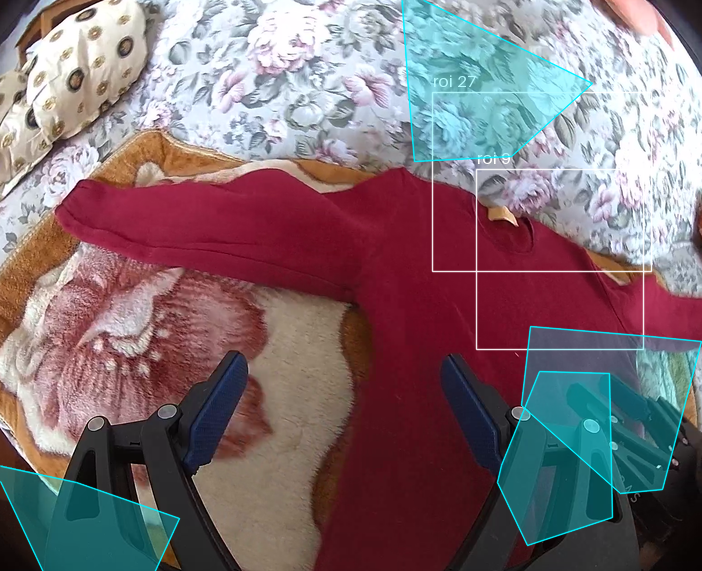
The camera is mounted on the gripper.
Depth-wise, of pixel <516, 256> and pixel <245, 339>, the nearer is pixel <245, 339>.
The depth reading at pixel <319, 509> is 5in.
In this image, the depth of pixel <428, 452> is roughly 6in.
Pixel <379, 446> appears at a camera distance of 6in.
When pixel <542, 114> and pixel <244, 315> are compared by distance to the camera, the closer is pixel <244, 315>.
